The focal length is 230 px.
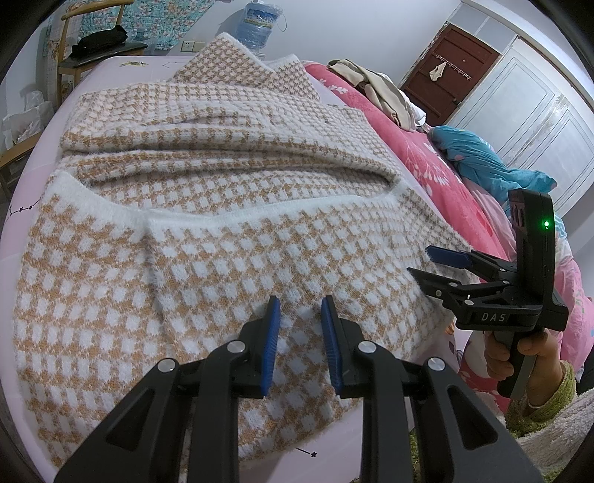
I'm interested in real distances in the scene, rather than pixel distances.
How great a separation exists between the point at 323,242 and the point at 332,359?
85mm

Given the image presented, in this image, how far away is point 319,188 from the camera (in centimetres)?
21.0

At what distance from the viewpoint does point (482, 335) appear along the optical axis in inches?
11.82

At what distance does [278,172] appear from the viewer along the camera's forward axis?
0.657 feet

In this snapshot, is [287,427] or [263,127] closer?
[287,427]

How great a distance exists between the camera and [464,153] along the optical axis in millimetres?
662

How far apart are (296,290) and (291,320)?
1.8 centimetres

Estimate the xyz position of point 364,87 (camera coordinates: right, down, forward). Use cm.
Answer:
(21.3, -51.6, 56.6)

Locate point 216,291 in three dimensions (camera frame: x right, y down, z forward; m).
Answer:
(-0.041, 0.021, 0.111)

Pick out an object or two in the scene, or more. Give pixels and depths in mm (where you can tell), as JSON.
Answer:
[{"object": "water bottle", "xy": [259, 26]}, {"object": "red floral blanket", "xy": [408, 141], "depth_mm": 459}, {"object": "blue cloth", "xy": [482, 159], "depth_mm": 594}, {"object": "pink sheet", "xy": [123, 67]}, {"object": "large tan-and-white checked knit garment", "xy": [222, 242], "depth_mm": 126}, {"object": "chair", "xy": [122, 48]}]

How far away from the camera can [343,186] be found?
0.793 feet

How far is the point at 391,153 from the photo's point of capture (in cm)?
38.7

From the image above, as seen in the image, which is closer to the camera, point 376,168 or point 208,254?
point 208,254

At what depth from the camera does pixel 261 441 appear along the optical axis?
79 mm

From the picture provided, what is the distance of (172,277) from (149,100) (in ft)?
0.645

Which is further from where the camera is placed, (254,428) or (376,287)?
(376,287)

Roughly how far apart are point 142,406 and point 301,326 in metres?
0.089

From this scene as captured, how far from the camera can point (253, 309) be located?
0.116 m
